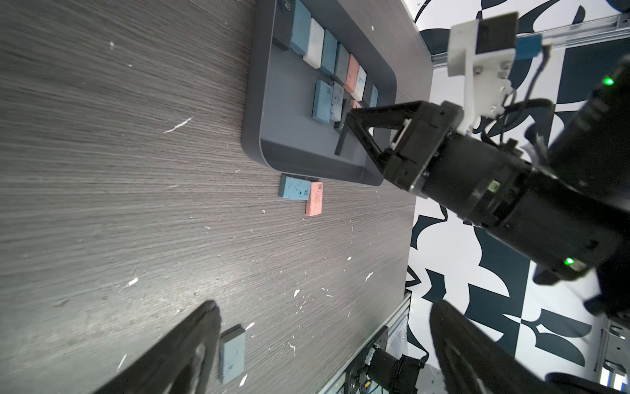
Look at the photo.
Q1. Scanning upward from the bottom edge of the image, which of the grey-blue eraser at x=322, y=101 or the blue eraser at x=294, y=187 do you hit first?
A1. the blue eraser

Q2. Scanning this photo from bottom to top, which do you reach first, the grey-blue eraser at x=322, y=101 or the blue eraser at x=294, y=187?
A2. the blue eraser

